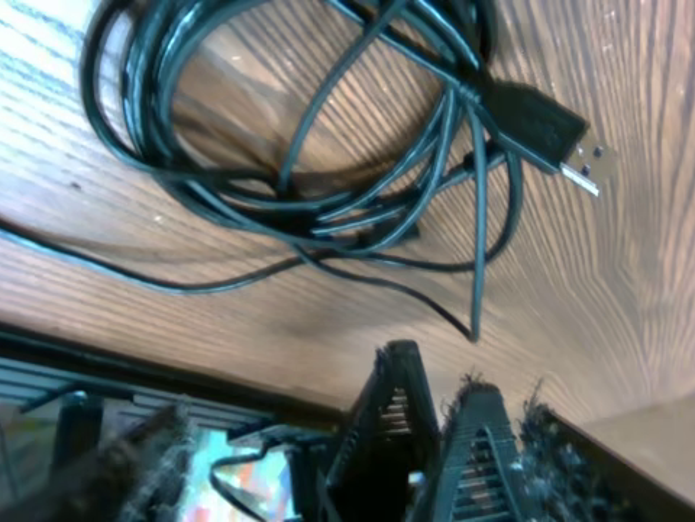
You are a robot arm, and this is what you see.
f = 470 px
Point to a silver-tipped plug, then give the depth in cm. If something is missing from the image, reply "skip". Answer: (549, 134), 13.1 cm
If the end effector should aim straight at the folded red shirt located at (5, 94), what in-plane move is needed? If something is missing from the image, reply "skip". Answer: skip
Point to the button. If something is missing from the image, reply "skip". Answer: skip
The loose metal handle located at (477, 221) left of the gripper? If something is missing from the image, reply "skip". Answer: skip
